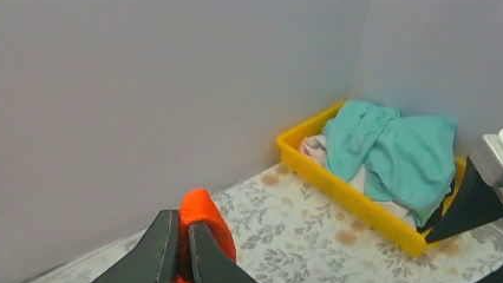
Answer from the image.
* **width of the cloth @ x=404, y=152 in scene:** 26.2cm.
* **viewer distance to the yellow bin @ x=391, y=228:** 83.7cm.
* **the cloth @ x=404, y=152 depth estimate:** 88.3cm.
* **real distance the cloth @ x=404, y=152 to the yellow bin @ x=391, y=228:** 15.3cm.
